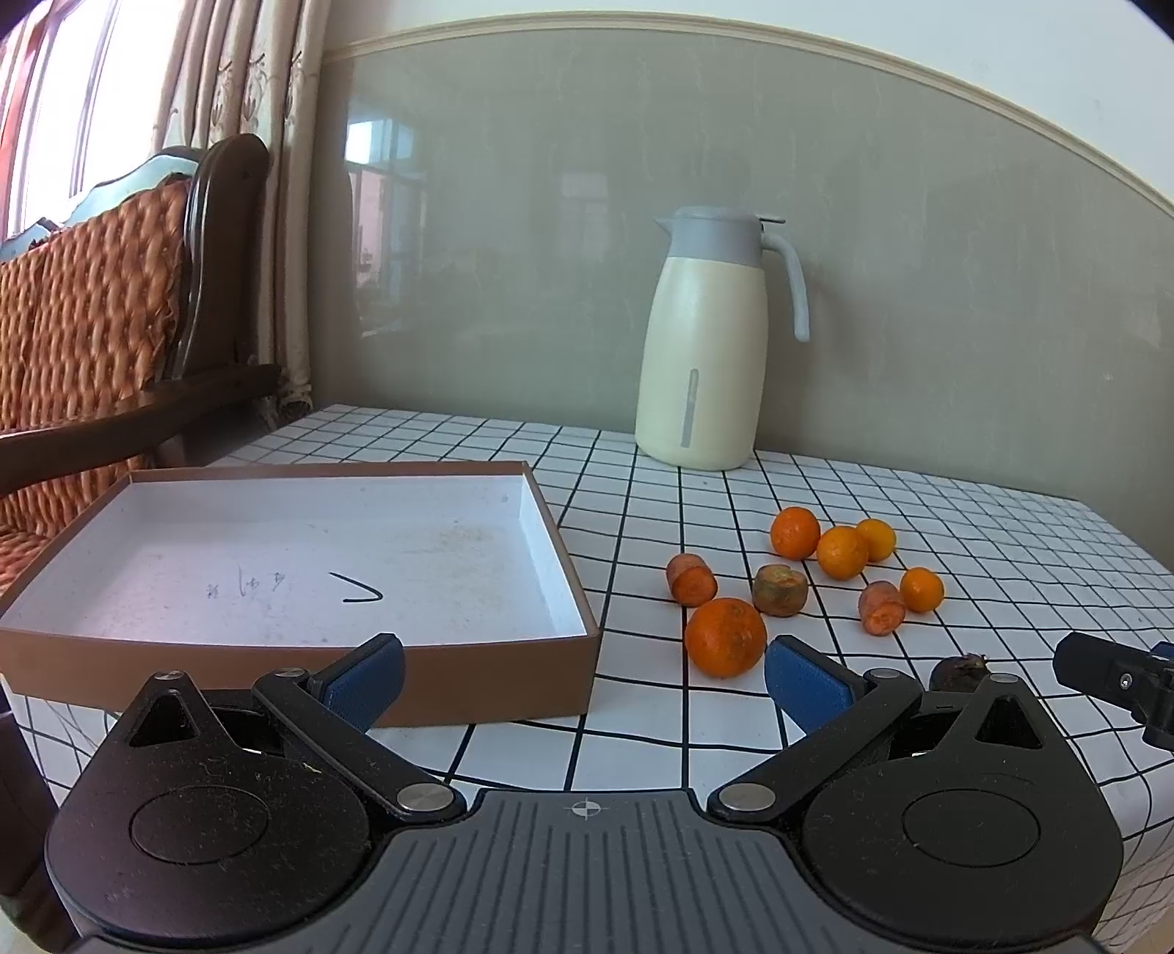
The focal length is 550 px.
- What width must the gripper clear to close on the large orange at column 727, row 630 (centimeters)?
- approximately 4.2 centimeters
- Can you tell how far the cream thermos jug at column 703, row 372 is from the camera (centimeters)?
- approximately 52.4 centimeters
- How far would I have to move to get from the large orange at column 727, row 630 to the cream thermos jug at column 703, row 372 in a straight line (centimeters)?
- approximately 33.0 centimeters
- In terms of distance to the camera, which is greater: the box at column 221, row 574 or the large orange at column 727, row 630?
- the box
